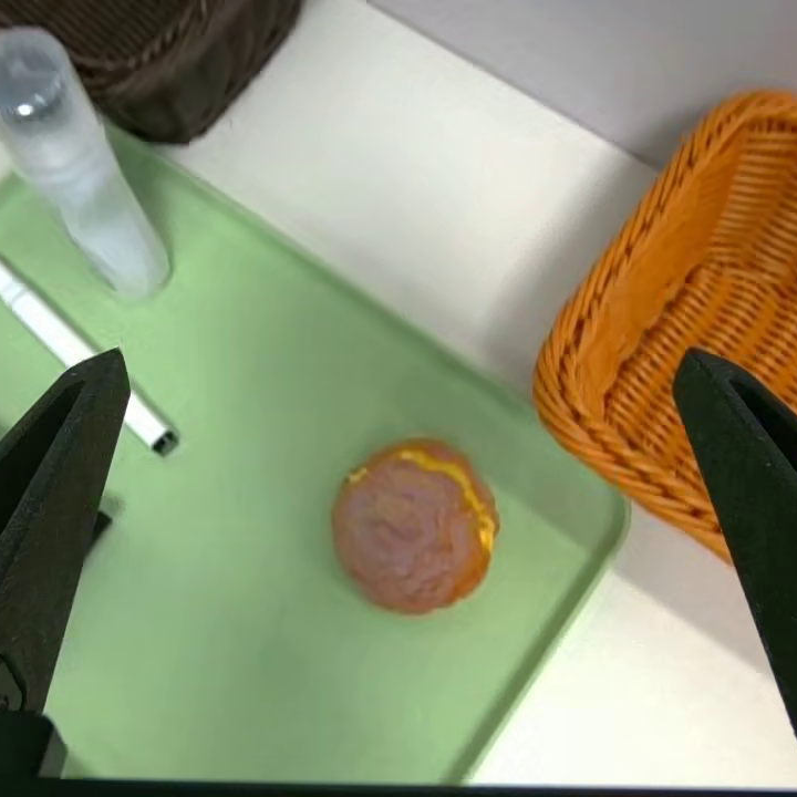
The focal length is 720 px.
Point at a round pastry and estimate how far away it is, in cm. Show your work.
Location: (412, 516)
Opposite edges: (368, 461), (464, 595)
Size in the image = √((464 - 368)² + (595 - 461)²) = 165 px
True size ≈ 6.9 cm
Depth = focal length × true size / size in the image = 720 × 6.9 / 165 = 30.1 cm
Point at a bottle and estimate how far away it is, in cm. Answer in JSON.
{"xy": [33, 101], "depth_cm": 24.7}
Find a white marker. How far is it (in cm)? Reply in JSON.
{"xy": [23, 300], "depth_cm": 37.4}
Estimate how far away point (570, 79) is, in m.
0.391
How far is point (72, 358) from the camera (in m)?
0.366
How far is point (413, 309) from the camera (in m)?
0.384
